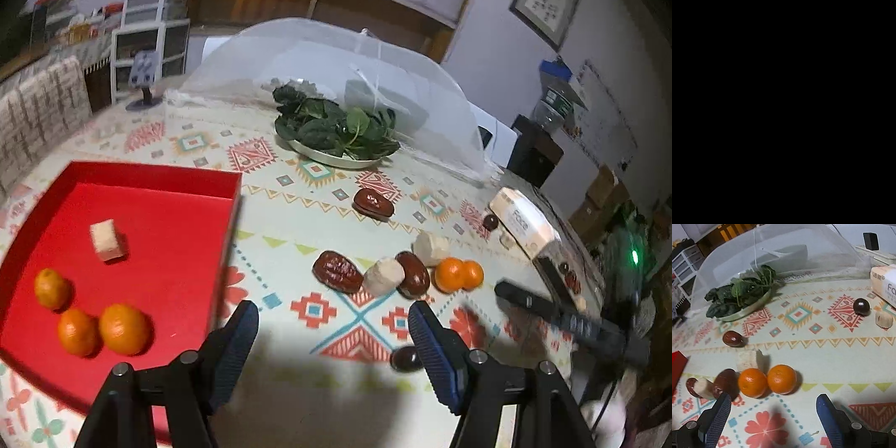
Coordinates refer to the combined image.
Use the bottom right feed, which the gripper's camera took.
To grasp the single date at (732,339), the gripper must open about 0.03 m.
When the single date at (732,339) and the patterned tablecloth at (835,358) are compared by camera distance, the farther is the single date.
